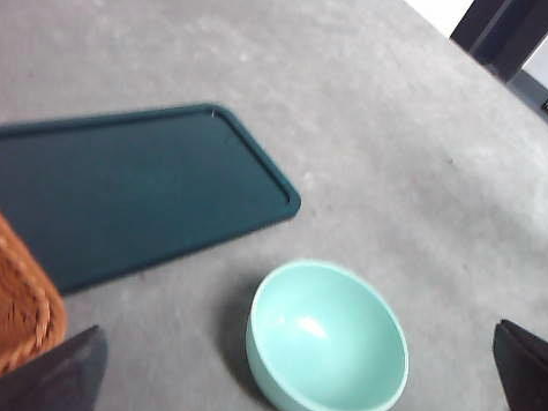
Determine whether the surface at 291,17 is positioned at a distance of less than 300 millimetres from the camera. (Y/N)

N.

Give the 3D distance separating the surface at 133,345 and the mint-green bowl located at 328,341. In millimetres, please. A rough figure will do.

148 millimetres.

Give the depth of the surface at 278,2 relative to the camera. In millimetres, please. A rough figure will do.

813 millimetres.

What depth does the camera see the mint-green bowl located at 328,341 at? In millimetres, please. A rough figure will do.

411 millimetres.

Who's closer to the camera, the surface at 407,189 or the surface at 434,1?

The surface at 407,189.

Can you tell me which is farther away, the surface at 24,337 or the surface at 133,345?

The surface at 133,345.

